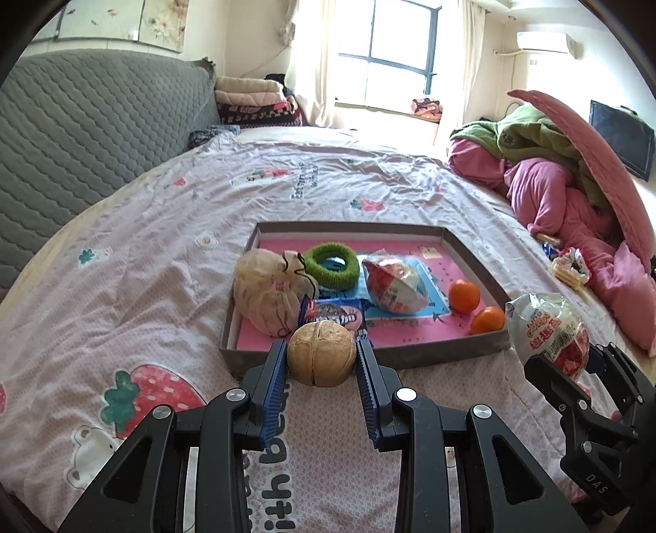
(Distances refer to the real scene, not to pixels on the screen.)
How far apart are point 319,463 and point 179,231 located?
1.235ft

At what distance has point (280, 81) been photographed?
1.978 meters

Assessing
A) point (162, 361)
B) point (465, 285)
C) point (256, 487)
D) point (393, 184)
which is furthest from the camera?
point (393, 184)

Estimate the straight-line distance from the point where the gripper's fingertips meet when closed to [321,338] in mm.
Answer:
24

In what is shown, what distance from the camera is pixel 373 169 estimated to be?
0.679 metres

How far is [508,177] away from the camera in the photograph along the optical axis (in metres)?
0.656

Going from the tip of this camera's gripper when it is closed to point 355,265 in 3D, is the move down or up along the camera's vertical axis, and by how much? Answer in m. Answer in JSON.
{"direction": "up", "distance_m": 0.054}

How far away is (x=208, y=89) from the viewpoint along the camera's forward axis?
114.2 centimetres

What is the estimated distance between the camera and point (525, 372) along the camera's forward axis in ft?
0.376

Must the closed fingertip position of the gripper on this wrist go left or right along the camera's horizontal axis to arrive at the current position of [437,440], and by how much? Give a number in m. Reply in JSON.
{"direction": "right", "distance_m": 0.032}

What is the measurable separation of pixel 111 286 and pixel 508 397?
48.2 centimetres

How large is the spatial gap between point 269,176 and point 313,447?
1.917 ft

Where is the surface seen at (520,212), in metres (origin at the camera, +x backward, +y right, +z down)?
(-0.573, 0.591, -0.205)

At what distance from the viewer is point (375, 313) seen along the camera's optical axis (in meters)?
0.257

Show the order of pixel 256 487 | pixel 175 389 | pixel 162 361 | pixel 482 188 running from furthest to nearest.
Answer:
pixel 482 188, pixel 162 361, pixel 175 389, pixel 256 487

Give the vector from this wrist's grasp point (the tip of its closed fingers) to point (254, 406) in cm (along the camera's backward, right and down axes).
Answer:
(5.6, -2.3, 0.7)

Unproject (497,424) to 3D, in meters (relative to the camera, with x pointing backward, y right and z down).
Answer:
(-0.056, 0.055, 0.045)

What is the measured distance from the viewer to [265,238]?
363 millimetres

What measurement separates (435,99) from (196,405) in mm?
3373

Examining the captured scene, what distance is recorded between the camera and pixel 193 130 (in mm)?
1071

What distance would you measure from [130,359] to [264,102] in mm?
1898

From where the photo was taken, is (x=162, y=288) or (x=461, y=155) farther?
(x=461, y=155)

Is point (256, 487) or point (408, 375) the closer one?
point (256, 487)

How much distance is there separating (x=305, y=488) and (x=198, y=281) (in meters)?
0.253

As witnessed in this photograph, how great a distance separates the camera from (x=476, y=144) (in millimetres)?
781

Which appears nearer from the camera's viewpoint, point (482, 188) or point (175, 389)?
point (175, 389)

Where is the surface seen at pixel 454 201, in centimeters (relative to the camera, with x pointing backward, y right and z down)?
(-57.0, 33.8, -20.6)
